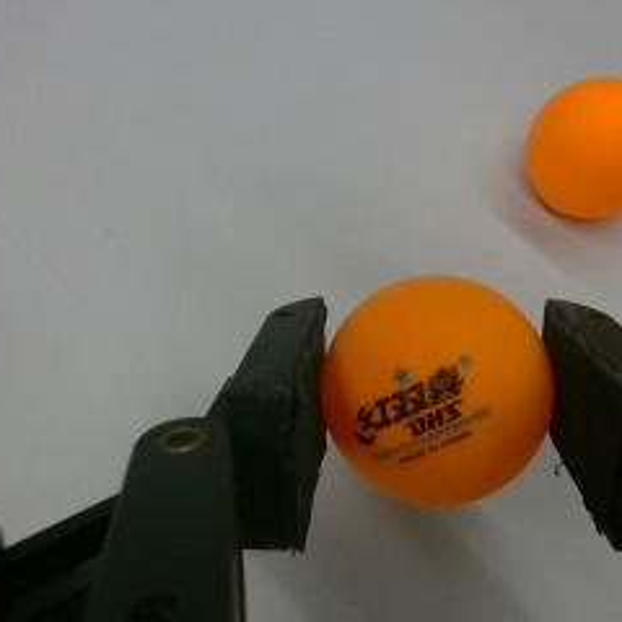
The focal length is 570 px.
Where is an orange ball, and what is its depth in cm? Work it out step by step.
Position in the image: (597, 141)
Opposite edges: (597, 79), (597, 216)
Size in the image = 216 - 79 = 137 px
True size ≈ 3.8 cm
Depth = focal length * true size / size in the image = 570 * 3.8 / 137 = 15.8 cm
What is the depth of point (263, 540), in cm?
7.2
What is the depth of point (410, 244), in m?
0.167
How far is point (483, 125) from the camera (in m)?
0.191
